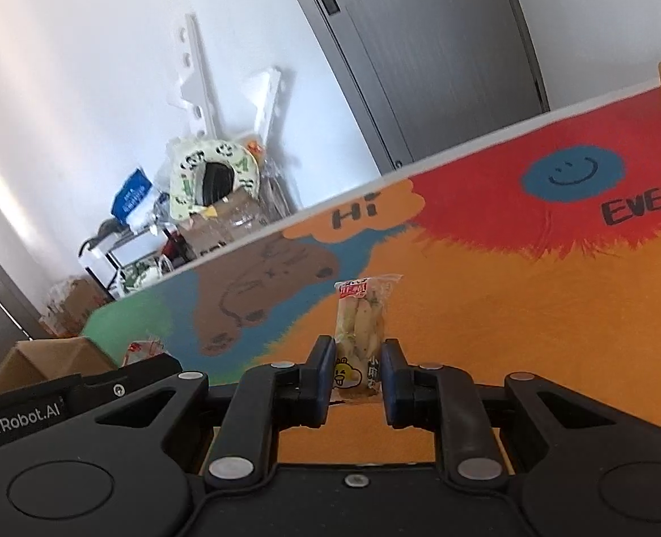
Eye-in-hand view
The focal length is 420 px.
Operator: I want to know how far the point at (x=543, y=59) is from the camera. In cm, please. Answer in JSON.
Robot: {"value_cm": 145.6}
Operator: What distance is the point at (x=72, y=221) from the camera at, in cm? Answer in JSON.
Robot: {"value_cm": 211.1}
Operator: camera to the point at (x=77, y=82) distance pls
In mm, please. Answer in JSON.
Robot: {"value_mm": 1642}
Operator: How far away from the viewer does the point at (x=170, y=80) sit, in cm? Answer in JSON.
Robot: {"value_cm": 165.8}
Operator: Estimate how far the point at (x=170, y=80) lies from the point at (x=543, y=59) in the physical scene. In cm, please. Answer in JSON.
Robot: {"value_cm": 162.6}
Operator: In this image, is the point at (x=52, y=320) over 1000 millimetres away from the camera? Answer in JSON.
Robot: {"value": true}
